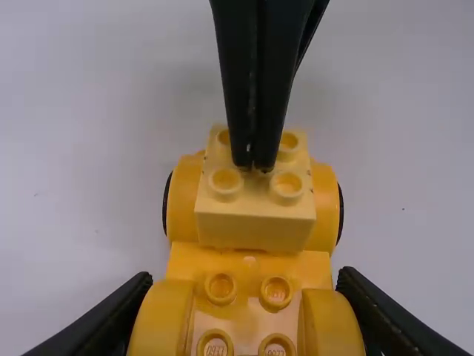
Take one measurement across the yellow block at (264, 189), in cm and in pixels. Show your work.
True size ≈ 3.3 cm
Edges: (199, 185), (313, 193)
Apparent size = √((313 - 199)² + (193 - 185)²) = 114 px
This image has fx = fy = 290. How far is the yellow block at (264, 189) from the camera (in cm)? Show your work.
Depth = focal length · true size / apparent size = 290 · 3.3 / 114 = 8.4 cm
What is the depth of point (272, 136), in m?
0.072
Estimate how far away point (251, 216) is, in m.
0.079
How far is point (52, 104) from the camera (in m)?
0.163
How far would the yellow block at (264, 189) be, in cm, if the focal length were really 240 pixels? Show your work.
Depth = focal length · true size / apparent size = 240 · 3.3 / 114 = 6.9 cm
